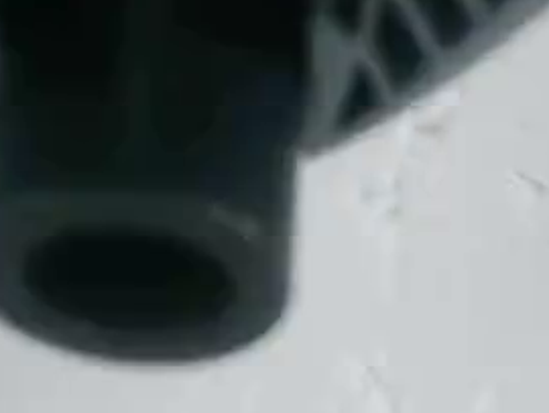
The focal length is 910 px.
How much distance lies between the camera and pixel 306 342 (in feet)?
0.85

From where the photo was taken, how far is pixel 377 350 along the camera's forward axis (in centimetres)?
25.8

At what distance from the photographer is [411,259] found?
10.09 inches

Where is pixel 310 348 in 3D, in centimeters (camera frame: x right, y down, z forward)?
(1.0, 4.0, 25.9)

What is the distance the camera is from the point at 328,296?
0.847 ft

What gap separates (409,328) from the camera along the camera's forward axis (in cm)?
25.7

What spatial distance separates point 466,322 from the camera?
25.6cm

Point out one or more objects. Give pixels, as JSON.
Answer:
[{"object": "black sleeve", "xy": [135, 202]}]

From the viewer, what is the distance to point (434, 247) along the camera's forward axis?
0.839 feet

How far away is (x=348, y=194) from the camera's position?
0.26 meters
